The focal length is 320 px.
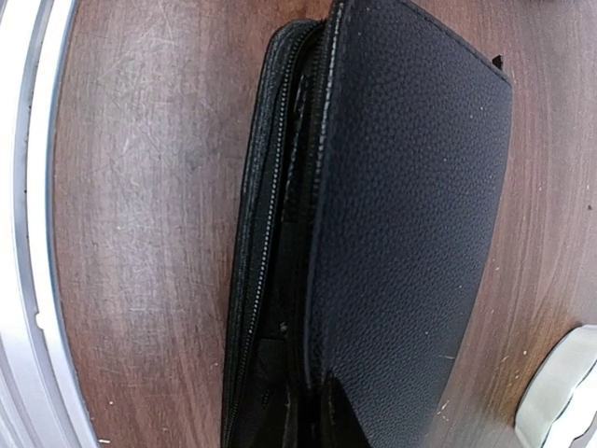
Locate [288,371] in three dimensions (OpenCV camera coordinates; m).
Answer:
(-0.004, 0.040, 0.079)

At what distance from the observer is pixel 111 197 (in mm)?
103

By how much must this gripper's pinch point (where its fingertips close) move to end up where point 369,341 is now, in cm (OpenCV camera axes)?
(2.0, -1.5, 0.6)

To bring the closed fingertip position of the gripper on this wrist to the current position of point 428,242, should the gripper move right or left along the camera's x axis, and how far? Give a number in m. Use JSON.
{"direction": "right", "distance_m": 0.043}

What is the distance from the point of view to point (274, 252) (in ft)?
0.33

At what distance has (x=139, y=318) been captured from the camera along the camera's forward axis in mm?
112

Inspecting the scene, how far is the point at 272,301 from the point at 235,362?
3.1 cm

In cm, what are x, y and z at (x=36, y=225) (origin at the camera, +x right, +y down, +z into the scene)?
(-10.7, 0.1, 9.6)

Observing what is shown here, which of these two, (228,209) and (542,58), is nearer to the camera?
(228,209)

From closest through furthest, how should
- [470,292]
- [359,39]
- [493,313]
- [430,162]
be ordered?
[359,39] < [430,162] < [470,292] < [493,313]

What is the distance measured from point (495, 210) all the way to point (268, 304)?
113 millimetres

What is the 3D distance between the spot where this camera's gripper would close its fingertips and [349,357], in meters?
0.02

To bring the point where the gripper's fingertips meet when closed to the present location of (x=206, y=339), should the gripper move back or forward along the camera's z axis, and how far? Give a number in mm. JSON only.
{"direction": "forward", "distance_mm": 28}

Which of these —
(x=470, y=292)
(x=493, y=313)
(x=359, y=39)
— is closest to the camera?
(x=359, y=39)

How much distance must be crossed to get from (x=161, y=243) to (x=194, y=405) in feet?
0.26

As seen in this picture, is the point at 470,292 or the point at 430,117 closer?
the point at 430,117

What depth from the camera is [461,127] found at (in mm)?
105

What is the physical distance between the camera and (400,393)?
0.12m

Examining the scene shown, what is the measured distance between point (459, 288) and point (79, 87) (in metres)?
0.18

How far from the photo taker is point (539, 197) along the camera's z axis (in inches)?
6.00

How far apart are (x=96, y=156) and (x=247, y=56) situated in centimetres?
6.8

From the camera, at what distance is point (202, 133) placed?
0.351 feet

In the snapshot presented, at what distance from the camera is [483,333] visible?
0.16m

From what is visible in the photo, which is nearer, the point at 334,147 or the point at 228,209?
the point at 334,147

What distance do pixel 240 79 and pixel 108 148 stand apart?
5.5cm

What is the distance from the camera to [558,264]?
16.9 cm

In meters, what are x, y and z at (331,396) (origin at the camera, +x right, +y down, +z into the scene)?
(0.008, 0.047, 0.076)
